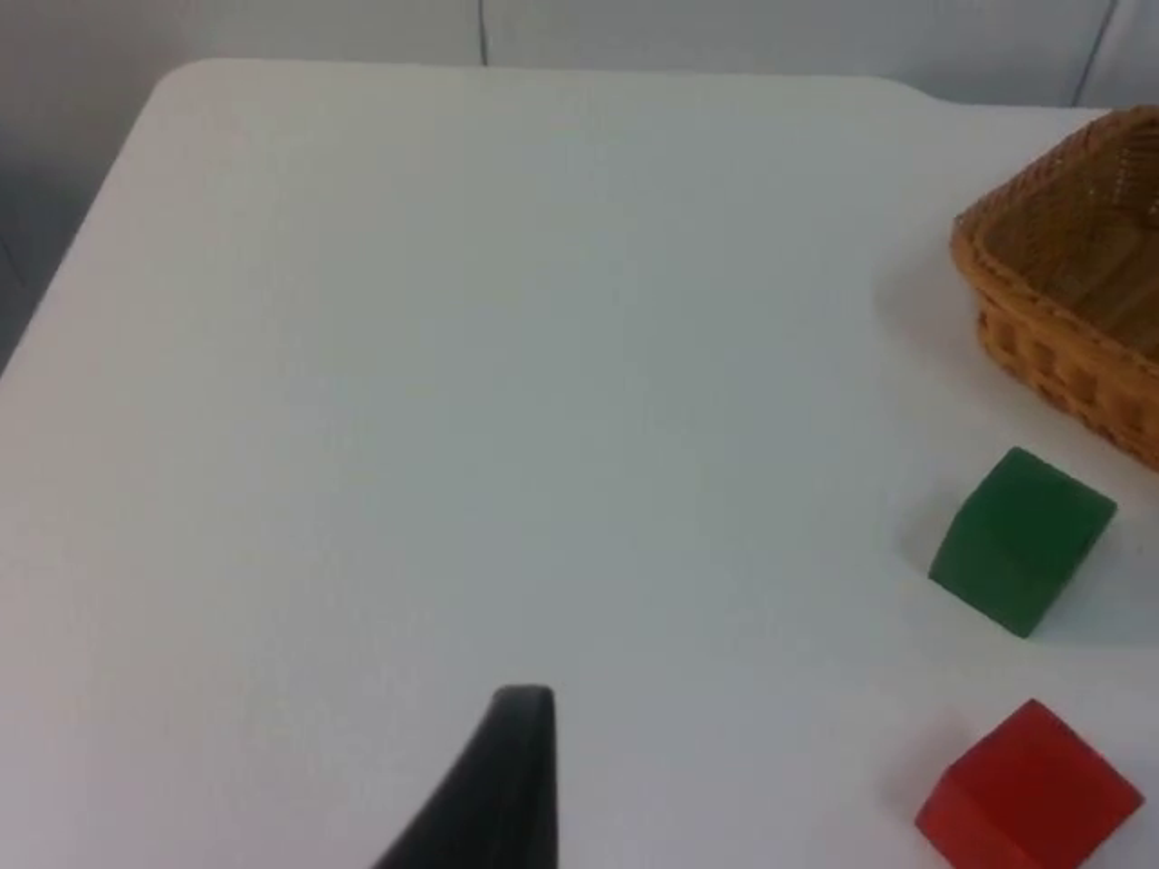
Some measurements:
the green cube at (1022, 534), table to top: 5.1 cm
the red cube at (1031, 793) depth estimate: 38.1 cm
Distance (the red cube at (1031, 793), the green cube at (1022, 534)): 10.9 cm
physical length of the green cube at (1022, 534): 6.7 cm
